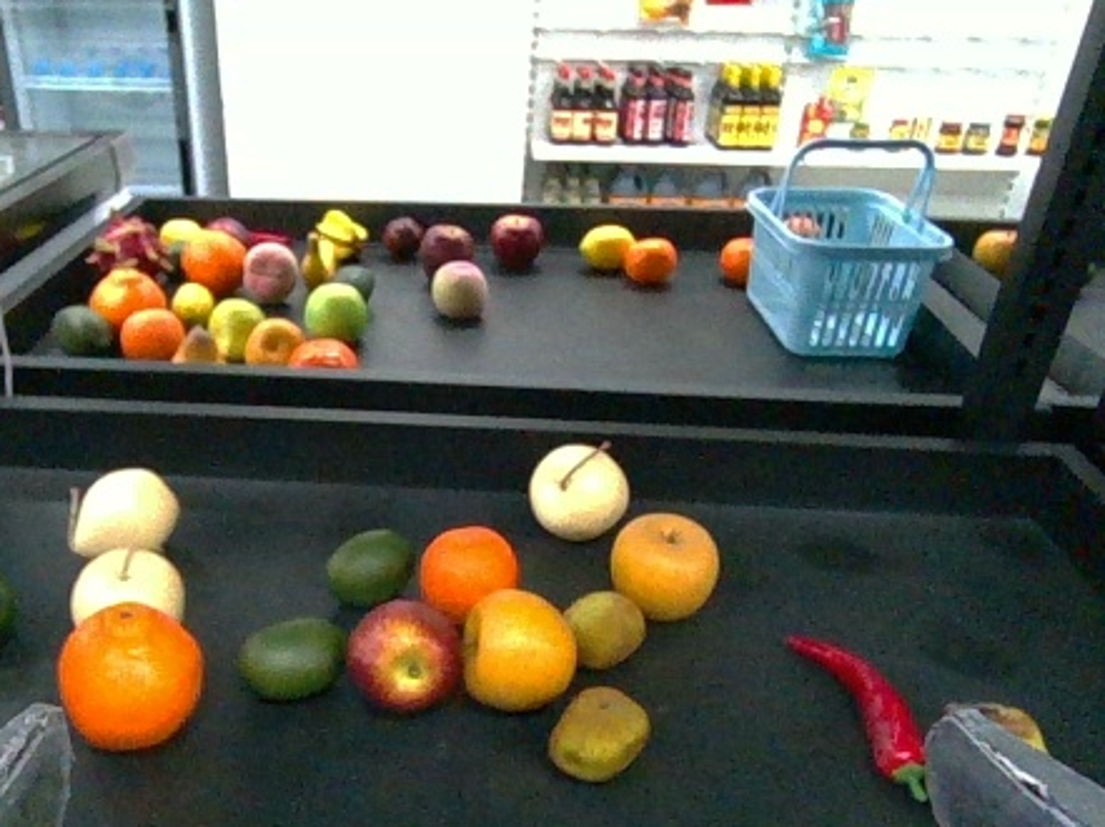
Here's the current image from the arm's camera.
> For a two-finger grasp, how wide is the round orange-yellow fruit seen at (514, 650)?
~8.1 cm
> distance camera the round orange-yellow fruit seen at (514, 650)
~68.7 cm
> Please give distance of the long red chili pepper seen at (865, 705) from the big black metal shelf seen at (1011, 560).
~30.4 cm
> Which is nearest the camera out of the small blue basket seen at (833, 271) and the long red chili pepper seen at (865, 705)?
the long red chili pepper
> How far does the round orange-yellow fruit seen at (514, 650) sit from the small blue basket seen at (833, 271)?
~89.2 cm
